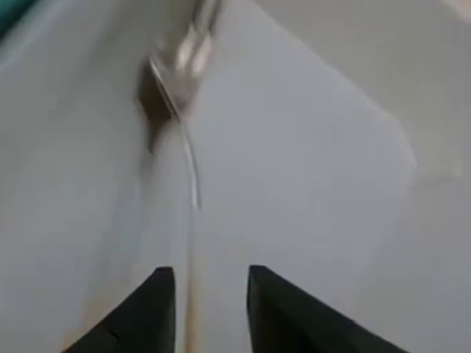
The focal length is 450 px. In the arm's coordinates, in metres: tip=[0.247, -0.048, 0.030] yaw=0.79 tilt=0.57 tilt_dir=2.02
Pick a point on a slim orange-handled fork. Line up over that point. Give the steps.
Slim orange-handled fork: pixel (180, 79)
Spot straight below the gripper: (177, 281)
Error right in the picture ≈ 0.001 m
Error up in the picture ≈ 0.073 m
Picture right, in the arm's axes = (cos(yaw), sin(yaw)) = (cos(0.79), sin(0.79)) = (0.704, 0.710)
Picture up, in the arm's axes = (-sin(yaw), cos(yaw)) = (-0.710, 0.704)
Move = error right × picture right + error up × picture up = 0.001 × (0.704, 0.710) + 0.073 × (-0.710, 0.704) = (-0.051, 0.052) m
New position = tip + move = (0.247, -0.048) + (-0.051, 0.052) = (0.196, 0.004) m
Length of the move = √((-0.051)² + 0.052²) = 0.073 m
Lined up before the move (within 0.02 m)? 0.073 ≥ 0.02, so no
